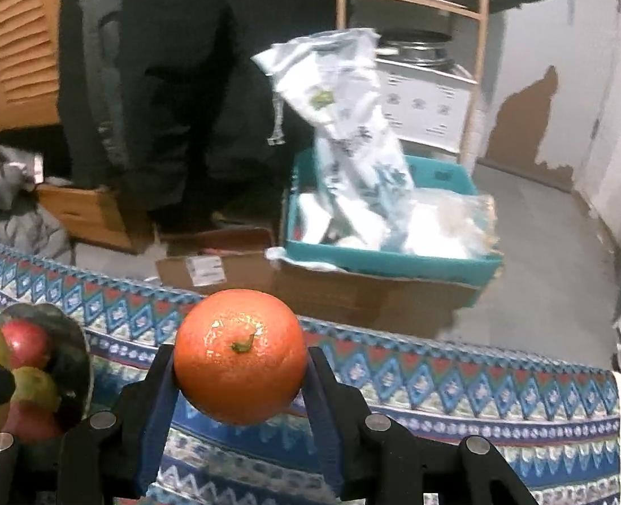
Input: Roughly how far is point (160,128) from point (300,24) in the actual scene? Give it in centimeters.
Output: 30.0 centimeters
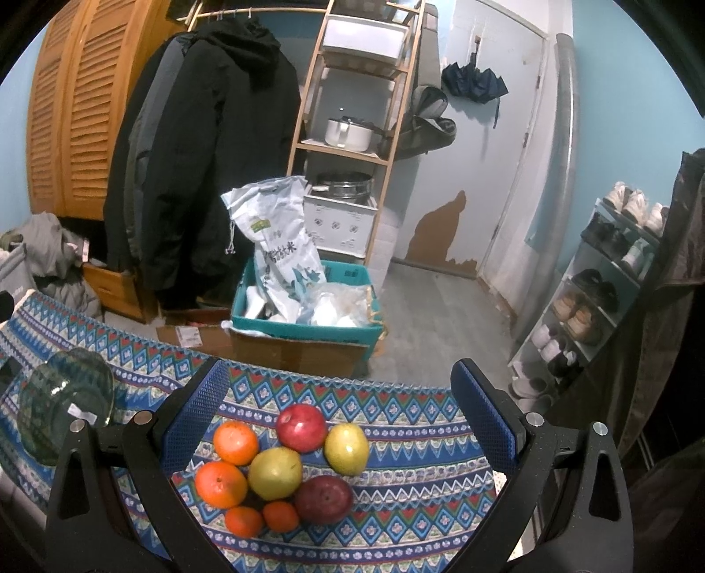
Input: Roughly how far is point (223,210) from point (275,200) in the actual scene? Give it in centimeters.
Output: 13.6 centimeters
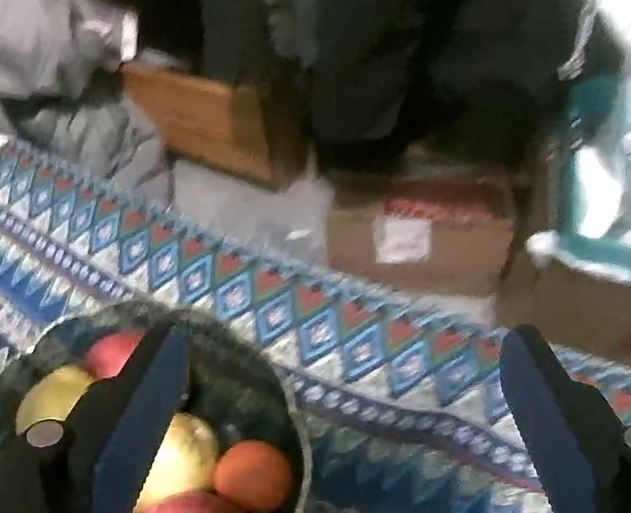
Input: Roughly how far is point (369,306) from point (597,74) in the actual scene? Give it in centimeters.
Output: 42.2 centimeters
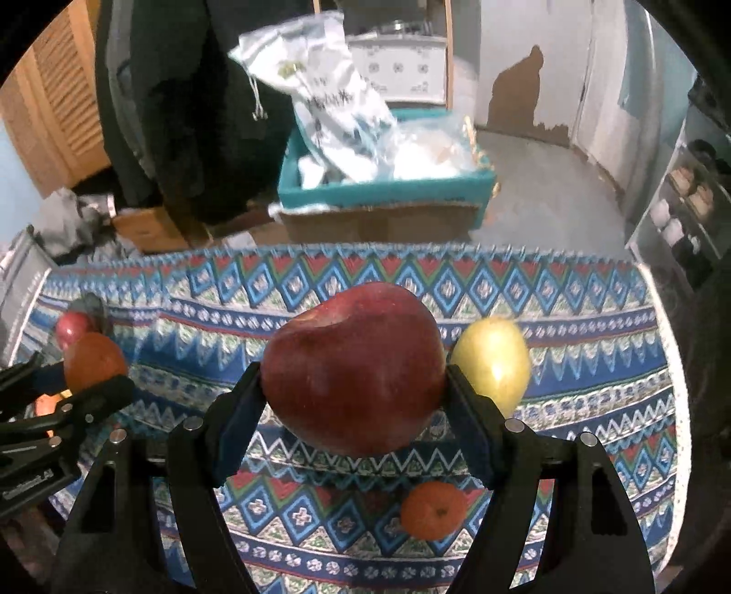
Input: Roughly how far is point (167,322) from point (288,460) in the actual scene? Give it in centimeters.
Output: 17.8 centimeters
